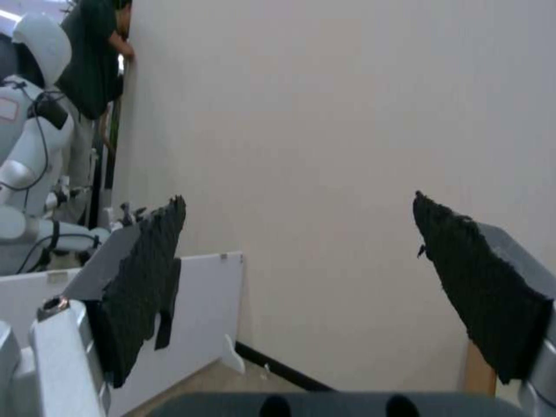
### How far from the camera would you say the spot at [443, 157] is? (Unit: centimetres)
103.6

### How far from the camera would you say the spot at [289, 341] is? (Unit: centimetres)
131.8

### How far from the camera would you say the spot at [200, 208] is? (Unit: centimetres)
159.2

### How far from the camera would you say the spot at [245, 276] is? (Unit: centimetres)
143.9

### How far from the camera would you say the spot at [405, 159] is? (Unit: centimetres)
109.6

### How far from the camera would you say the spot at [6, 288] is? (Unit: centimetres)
62.5

